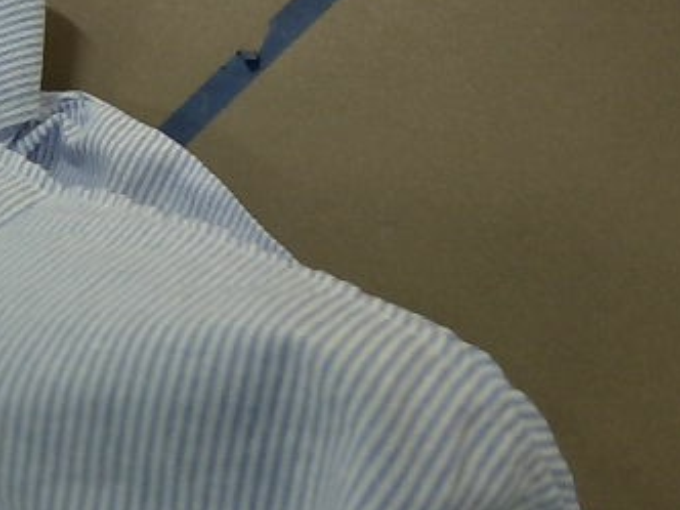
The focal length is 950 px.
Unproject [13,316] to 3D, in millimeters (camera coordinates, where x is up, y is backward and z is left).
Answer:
(-12, -174, 61)

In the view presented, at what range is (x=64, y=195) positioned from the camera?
203 mm

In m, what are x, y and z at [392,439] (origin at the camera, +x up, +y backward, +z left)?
(-0.028, -0.151, -0.008)

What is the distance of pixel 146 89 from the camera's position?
10.11 inches

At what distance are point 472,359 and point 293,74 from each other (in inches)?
4.43

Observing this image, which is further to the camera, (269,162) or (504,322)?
(269,162)

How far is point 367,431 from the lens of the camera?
0.15 metres

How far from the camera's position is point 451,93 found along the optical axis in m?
0.24

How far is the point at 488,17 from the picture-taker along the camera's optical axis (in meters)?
0.24

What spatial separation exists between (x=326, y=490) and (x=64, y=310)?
0.191 feet

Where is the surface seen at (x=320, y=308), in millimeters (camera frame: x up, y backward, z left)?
(-9, -166, 3)

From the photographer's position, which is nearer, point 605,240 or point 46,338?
point 46,338

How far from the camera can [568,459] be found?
0.21 metres

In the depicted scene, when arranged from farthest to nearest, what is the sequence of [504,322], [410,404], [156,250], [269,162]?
1. [269,162]
2. [504,322]
3. [156,250]
4. [410,404]

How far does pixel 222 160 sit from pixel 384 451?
0.378ft

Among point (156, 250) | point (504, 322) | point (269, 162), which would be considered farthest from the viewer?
point (269, 162)

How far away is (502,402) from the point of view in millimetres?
159

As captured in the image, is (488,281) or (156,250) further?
(488,281)

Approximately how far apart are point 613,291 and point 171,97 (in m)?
0.12

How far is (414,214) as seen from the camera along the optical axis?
0.756ft

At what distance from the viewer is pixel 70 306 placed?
0.569 ft

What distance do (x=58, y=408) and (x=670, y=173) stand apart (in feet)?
0.47
